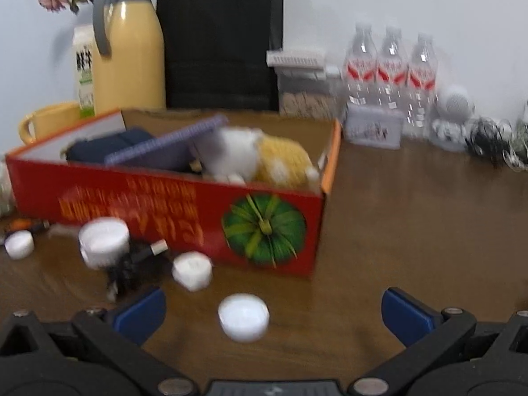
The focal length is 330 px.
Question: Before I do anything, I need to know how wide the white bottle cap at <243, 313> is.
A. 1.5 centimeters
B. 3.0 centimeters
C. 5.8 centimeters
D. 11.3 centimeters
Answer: B

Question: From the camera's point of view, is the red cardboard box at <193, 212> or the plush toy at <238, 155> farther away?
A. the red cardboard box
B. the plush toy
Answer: B

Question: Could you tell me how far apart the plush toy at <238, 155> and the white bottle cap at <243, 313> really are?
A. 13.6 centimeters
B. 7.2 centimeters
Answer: A

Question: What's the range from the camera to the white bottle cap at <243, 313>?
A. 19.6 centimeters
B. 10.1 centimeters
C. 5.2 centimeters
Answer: A

